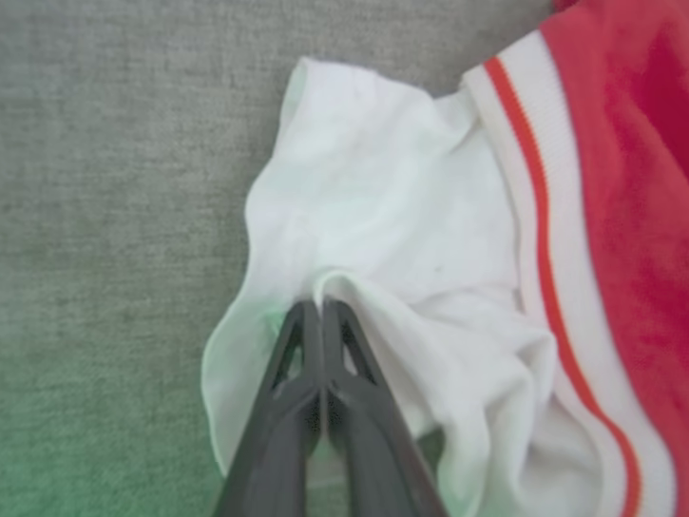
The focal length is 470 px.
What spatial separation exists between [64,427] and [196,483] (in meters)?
0.029

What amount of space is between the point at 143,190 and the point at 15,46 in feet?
0.135

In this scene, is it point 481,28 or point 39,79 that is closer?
point 39,79

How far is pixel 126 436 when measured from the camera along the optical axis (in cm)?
9.5

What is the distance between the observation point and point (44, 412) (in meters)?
0.091

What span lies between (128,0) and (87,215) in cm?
5.0

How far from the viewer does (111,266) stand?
0.312ft

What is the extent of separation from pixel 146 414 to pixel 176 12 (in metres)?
0.090

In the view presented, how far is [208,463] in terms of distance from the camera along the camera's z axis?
0.328 ft

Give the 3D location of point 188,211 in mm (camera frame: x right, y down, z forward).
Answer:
(-34, -10, 100)

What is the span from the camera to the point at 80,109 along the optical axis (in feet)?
0.313

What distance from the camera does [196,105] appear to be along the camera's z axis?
0.102m

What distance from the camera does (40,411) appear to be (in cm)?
9.0

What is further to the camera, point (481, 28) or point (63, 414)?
point (481, 28)

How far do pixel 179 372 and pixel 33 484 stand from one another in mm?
35

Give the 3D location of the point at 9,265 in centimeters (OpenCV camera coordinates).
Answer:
(-6.7, 0.2, 9.0)

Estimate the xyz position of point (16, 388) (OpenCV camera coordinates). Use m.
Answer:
(-0.065, 0.026, 0.089)

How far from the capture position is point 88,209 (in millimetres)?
94

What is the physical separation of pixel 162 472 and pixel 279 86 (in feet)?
0.293

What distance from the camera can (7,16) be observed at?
0.093 m
